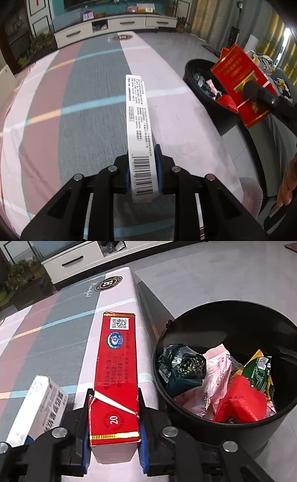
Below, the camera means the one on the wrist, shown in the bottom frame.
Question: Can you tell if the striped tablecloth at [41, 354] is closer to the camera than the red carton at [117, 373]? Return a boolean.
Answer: False

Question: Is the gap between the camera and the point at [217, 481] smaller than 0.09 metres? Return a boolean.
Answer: True

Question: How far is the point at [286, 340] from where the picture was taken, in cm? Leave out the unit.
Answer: 25.1

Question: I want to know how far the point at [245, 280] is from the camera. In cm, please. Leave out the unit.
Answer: 107.9

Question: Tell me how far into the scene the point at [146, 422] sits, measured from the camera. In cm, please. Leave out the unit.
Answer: 8.8

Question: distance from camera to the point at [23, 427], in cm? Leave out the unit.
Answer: 17.4

